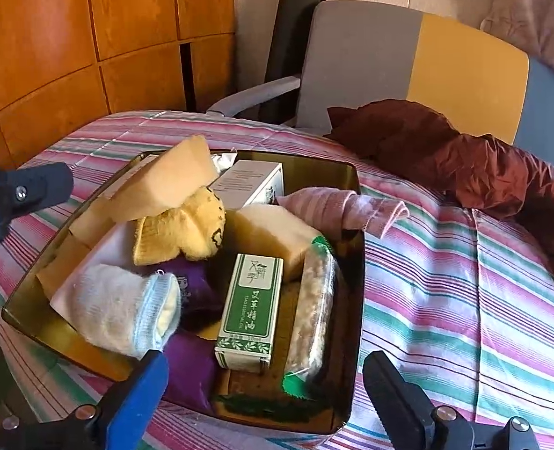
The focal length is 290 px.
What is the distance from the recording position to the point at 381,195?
1.157ft

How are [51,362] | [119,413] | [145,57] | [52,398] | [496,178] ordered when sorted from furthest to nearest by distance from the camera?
[145,57] → [496,178] → [51,362] → [52,398] → [119,413]

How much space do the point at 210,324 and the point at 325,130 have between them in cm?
92.1

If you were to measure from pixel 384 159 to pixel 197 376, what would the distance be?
0.365m

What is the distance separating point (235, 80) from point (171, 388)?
4.906 feet

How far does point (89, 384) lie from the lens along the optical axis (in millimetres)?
161

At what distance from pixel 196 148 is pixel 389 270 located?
0.200 m

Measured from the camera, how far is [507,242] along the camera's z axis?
1.018 feet

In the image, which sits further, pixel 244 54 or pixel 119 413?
pixel 244 54

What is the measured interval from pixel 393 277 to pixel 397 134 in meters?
0.221

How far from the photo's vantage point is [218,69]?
4.010 ft

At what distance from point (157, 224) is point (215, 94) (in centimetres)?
126.7

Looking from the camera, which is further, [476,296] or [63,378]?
[476,296]

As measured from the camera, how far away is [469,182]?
319mm

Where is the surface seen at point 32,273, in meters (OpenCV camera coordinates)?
(-0.221, 0.032, 0.189)

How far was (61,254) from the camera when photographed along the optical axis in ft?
0.712

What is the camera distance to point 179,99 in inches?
43.95

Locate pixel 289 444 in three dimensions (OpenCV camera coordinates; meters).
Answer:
(0.009, 0.135, 0.141)

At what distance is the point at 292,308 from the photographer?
18.8 centimetres

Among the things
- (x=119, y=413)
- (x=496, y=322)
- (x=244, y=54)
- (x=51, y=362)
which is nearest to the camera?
(x=119, y=413)

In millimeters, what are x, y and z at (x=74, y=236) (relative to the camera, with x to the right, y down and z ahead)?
(-192, 3, 226)

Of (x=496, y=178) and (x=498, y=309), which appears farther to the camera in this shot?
(x=496, y=178)

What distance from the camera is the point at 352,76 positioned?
86.2cm
